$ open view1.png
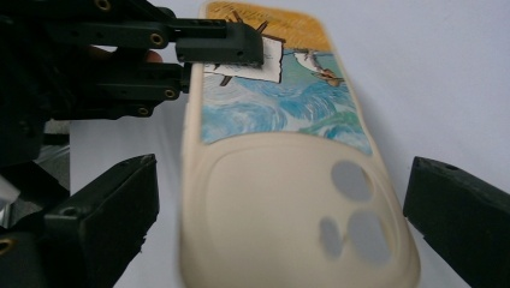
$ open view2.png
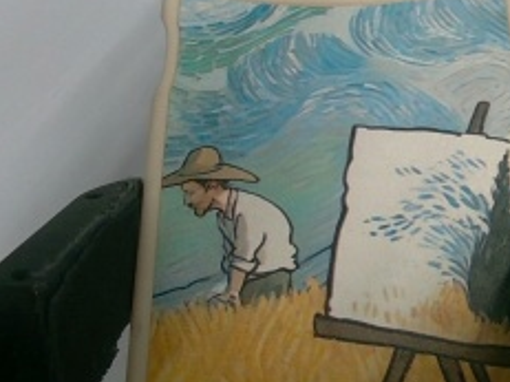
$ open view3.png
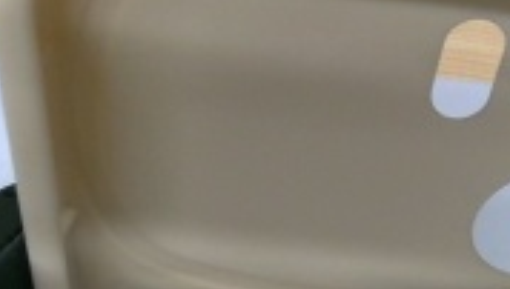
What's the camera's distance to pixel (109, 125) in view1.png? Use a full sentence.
Pixel (109, 125) in view1.png lies at roughly 27.1 cm from the camera.

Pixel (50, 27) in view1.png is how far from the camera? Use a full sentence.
The camera sees pixel (50, 27) in view1.png at a depth of 10.9 cm.

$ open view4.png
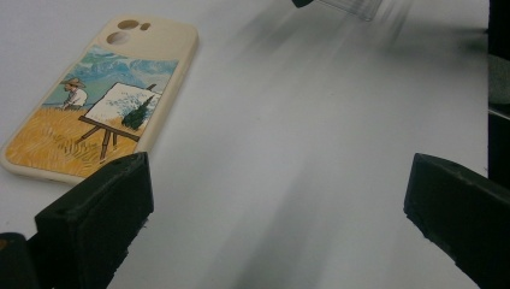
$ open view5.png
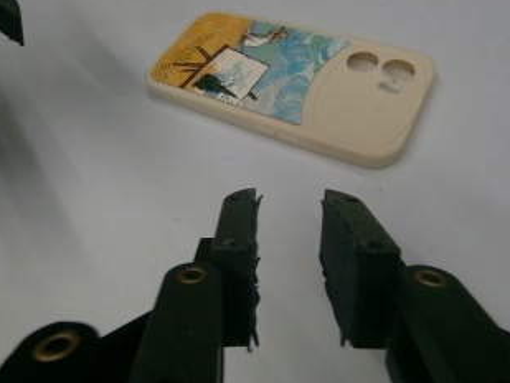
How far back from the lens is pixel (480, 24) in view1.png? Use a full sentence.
Along the camera's viewing axis, pixel (480, 24) in view1.png is 23.2 cm out.

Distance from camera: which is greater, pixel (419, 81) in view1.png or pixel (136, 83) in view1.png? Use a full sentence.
For pixel (419, 81) in view1.png versus pixel (136, 83) in view1.png, the deeper object is pixel (419, 81) in view1.png.

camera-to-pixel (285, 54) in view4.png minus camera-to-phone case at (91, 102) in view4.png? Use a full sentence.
From the viewpoint, pixel (285, 54) in view4.png is farther than the phone case at (91, 102) in view4.png by approximately 7.3 cm.

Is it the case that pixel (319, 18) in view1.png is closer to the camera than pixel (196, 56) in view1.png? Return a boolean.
false

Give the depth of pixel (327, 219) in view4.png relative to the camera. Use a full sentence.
Pixel (327, 219) in view4.png has a depth from the camera of 16.5 cm.

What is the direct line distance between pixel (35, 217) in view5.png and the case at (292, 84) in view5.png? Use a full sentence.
The case at (292, 84) in view5.png lies at a distance from pixel (35, 217) in view5.png of about 16.9 cm.

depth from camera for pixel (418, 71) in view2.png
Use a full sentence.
The distance from the camera to pixel (418, 71) in view2.png is 8.4 cm.

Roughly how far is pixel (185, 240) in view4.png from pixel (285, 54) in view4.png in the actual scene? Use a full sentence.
distance from pixel (185, 240) in view4.png to pixel (285, 54) in view4.png is roughly 18.8 cm

